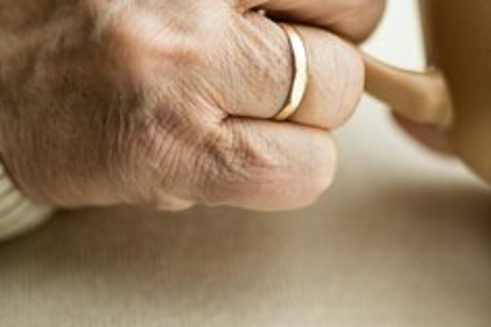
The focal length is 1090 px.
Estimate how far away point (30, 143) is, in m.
0.263
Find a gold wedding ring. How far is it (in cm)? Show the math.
Pixel: (297, 73)
Edges: (286, 119), (297, 30)
Apparent size = √((297 - 286)² + (119 - 30)²) = 90 px
Actual size ≈ 2.1 cm
Depth = focal length · actual size / apparent size = 1090 · 2.1 / 90 = 25.4 cm
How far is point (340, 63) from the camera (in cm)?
25.7
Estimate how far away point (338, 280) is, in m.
0.296
